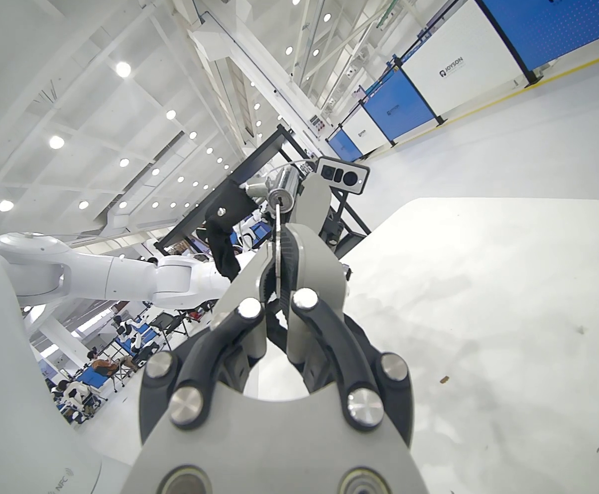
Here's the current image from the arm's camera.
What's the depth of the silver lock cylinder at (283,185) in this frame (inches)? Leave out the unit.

6.9

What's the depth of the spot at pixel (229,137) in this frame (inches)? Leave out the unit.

247.2

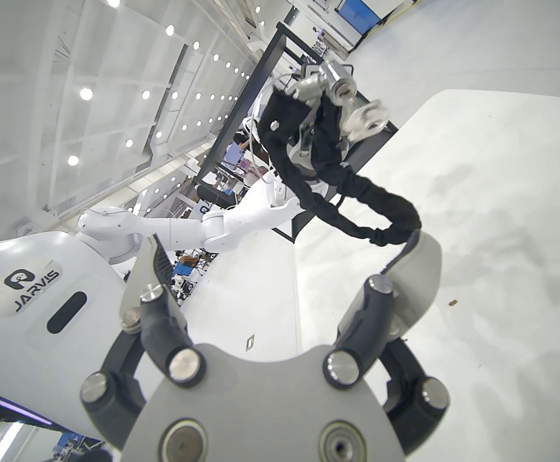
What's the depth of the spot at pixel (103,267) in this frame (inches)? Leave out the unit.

14.7

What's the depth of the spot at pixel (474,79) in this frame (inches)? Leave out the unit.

50.0

